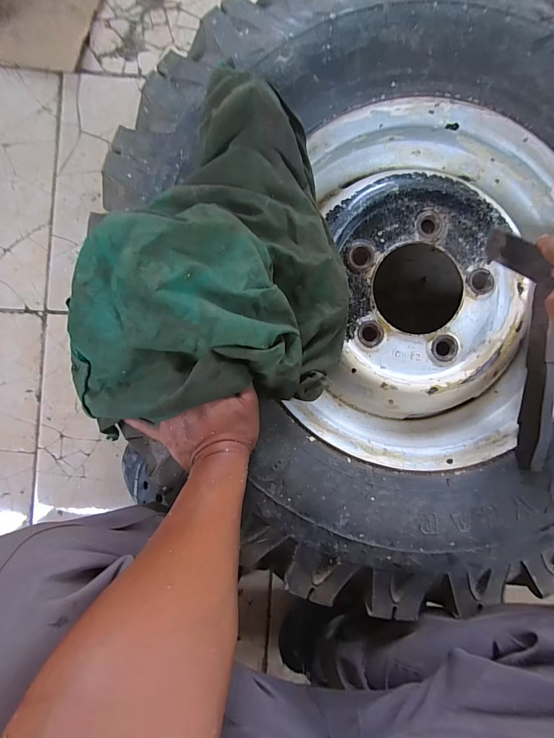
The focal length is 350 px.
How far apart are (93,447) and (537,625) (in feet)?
1.992

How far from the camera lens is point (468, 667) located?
297mm

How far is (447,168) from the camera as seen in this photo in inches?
18.41

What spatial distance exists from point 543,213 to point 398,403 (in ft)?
1.021

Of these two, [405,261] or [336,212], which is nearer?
[336,212]

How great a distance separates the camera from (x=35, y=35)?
574 millimetres

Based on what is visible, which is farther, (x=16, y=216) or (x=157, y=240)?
(x=16, y=216)

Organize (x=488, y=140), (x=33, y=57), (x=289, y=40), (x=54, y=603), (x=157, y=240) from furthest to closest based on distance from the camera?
(x=33, y=57)
(x=488, y=140)
(x=289, y=40)
(x=157, y=240)
(x=54, y=603)

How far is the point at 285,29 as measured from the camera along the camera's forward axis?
38.1cm

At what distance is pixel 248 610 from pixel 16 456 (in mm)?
466

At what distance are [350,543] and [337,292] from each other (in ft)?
0.912

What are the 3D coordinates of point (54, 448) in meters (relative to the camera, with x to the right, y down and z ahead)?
(-0.369, 0.131, 0.579)

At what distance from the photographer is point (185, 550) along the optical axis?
214mm

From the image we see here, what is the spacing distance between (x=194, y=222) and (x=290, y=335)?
0.458 feet

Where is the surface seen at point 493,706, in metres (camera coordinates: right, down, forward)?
(0.168, 0.262, 0.271)

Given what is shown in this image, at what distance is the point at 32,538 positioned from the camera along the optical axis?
210mm

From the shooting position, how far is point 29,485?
0.577 meters

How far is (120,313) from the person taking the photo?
315mm

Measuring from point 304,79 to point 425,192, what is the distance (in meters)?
0.190

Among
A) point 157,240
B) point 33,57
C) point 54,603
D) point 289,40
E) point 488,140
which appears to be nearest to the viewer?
point 54,603

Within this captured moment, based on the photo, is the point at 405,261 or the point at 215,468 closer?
the point at 215,468

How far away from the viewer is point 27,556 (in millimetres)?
193

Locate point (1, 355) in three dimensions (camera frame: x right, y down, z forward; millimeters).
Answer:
(-455, -23, 576)
